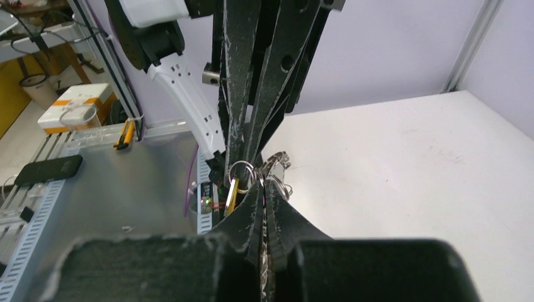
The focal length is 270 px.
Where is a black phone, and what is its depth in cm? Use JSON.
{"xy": [56, 169], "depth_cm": 69.1}
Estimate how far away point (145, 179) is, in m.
0.67
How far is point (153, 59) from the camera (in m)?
0.45
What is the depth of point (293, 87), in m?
0.19
